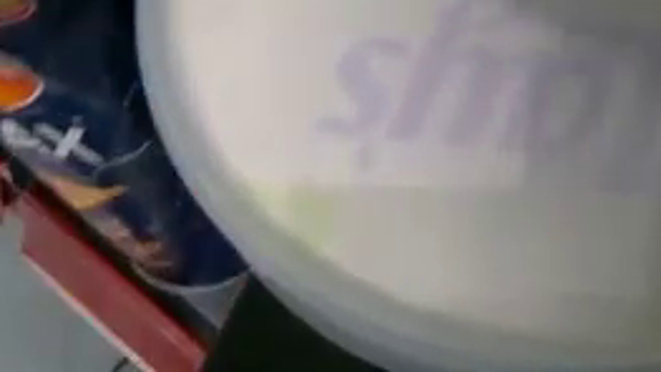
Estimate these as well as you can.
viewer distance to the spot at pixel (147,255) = 31 cm.
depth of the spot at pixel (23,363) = 134 cm.
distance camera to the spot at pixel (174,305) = 36 cm.
